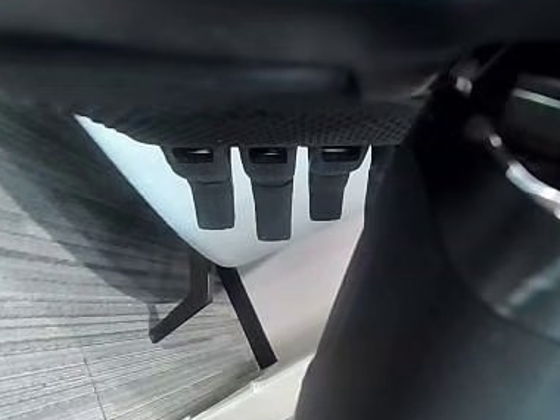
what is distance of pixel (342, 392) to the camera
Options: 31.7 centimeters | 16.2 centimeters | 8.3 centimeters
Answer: 8.3 centimeters
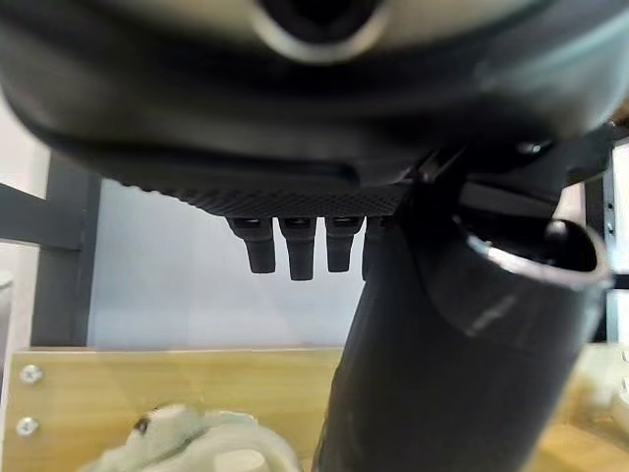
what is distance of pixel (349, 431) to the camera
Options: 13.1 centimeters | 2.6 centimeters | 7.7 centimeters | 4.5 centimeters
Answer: 7.7 centimeters
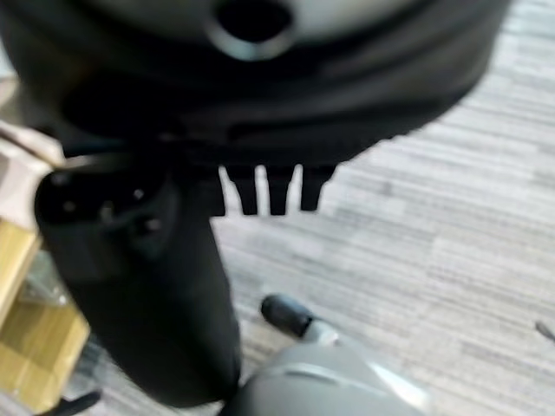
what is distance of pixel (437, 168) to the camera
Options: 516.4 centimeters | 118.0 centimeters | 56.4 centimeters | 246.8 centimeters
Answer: 56.4 centimeters
